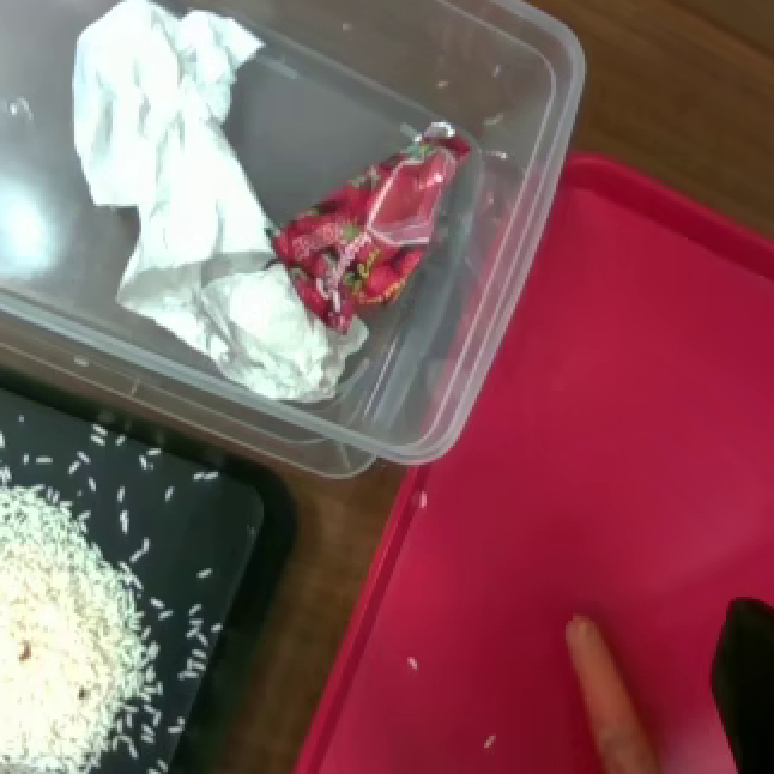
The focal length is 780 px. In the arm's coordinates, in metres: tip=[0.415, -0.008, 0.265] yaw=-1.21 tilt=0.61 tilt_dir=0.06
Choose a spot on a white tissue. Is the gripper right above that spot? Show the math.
White tissue: at (159, 63)
Spot straight below the gripper: (219, 508)
Gap right in the picture ≈ -0.035 m
Gap up in the picture ≈ 0.192 m
Picture right, in the arm's axes = (cos(yaw), sin(yaw)) = (cos(-1.21), sin(-1.21)) = (0.353, -0.936)
Picture up, in the arm's axes = (-sin(yaw), cos(yaw)) = (0.936, 0.353)
Move = gap right × picture right + gap up × picture up = -0.035 × (0.353, -0.936) + 0.192 × (0.936, 0.353) = (0.167, 0.101) m
Target = tip + move = (0.415, -0.008) + (0.167, 0.101) = (0.582, 0.093) m
Length of the move = √(0.167² + 0.101²) = 0.195 m
Lined up (within 0.02 m)? 0.195 ≥ 0.02, so no
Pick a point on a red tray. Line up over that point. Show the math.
Red tray: at (703, 458)
Spot straight below the gripper: (219, 508)
Gap right in the picture ≈ 0.256 m
Gap up in the picture ≈ 0.026 m
Picture right, in the arm's axes = (cos(yaw), sin(yaw)) = (cos(-1.21), sin(-1.21)) = (0.353, -0.936)
Picture up, in the arm's axes = (-sin(yaw), cos(yaw)) = (0.936, 0.353)
Move = gap right × picture right + gap up × picture up = 0.256 × (0.353, -0.936) + 0.026 × (0.936, 0.353) = (0.115, -0.230) m
Target = tip + move = (0.415, -0.008) + (0.115, -0.230) = (0.530, -0.238) m
Length of the move = √(0.115² + (-0.230)²) = 0.257 m
Lined up before the move (within 0.02 m)? 0.257 ≥ 0.02, so no
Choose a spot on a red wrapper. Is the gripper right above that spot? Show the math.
Red wrapper: at (351, 250)
Spot straight below the gripper: (219, 508)
Gap right in the picture ≈ 0.054 m
Gap up in the picture ≈ 0.118 m
Picture right, in the arm's axes = (cos(yaw), sin(yaw)) = (cos(-1.21), sin(-1.21)) = (0.353, -0.936)
Picture up, in the arm's axes = (-sin(yaw), cos(yaw)) = (0.936, 0.353)
Move = gap right × picture right + gap up × picture up = 0.054 × (0.353, -0.936) + 0.118 × (0.936, 0.353) = (0.130, -0.009) m
Target = tip + move = (0.415, -0.008) + (0.130, -0.009) = (0.545, -0.017) m
Length of the move = √(0.130² + (-0.009)²) = 0.130 m
Lined up (within 0.02 m)? 0.130 ≥ 0.02, so no
